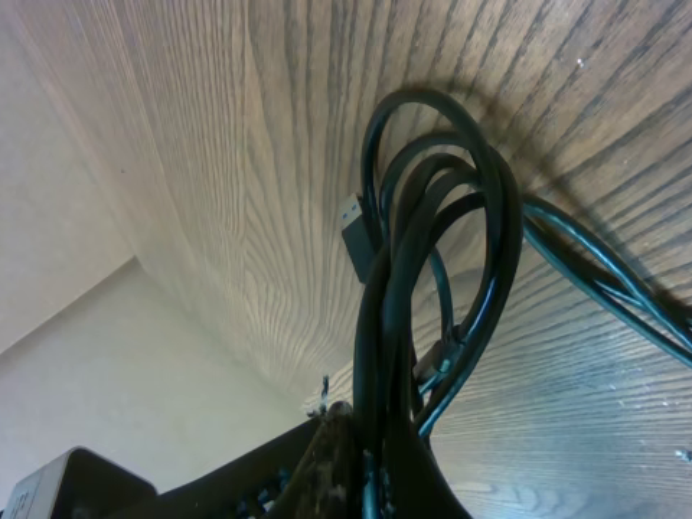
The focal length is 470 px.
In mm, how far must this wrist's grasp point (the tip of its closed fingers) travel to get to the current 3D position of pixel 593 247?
91

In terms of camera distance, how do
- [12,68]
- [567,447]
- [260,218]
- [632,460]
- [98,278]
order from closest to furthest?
1. [632,460]
2. [567,447]
3. [260,218]
4. [12,68]
5. [98,278]

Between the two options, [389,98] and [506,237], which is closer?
[506,237]

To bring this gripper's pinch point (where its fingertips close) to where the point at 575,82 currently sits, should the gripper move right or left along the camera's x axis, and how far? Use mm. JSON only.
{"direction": "right", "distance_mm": 50}

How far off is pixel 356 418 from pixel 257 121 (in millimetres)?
178

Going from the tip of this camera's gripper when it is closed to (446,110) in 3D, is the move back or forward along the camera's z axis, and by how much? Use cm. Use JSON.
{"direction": "forward", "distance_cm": 4.4}

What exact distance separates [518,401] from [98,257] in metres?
0.668

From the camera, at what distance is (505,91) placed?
0.126 metres

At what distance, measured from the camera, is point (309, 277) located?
0.330m

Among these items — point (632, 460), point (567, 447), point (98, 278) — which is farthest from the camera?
point (98, 278)

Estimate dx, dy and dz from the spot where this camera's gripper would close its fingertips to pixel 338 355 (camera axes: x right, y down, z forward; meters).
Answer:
(-0.013, 0.051, 0.323)

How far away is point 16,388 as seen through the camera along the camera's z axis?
2.458ft

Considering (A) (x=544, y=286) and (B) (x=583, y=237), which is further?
(A) (x=544, y=286)

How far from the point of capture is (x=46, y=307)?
2.332 feet

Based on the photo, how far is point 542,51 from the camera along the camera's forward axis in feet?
0.365

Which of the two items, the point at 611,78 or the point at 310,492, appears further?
the point at 611,78

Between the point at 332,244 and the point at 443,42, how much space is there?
15.2cm

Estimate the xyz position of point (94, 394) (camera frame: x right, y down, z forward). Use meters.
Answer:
(-0.400, 0.216, 0.776)

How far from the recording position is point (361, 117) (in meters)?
0.175

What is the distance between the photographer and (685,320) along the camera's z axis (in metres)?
0.137

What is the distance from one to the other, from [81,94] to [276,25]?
281 millimetres

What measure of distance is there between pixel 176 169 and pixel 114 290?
0.557 m

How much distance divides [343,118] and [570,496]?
0.284 meters

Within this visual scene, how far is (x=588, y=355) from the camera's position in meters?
0.182

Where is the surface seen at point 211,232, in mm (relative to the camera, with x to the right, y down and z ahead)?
(-115, -23, 411)

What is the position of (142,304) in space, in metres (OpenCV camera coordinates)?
(-0.350, 0.078, 0.834)

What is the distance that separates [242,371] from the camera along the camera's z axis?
2.774ft
